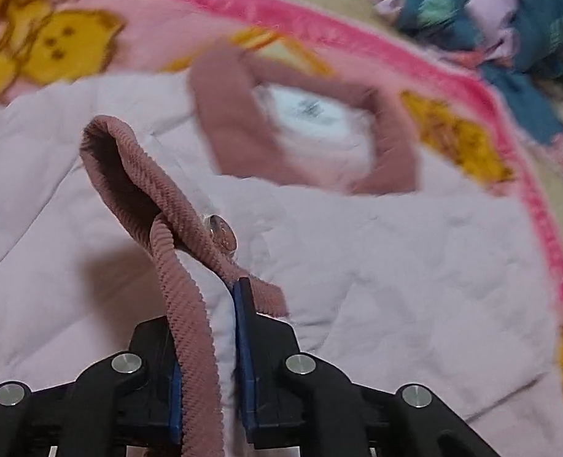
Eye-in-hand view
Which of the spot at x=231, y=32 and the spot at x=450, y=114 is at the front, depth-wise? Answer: The spot at x=231, y=32.
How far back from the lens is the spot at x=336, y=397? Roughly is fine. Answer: Maybe 70 millimetres.
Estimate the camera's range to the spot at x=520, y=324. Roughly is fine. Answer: About 268 millimetres from the camera.
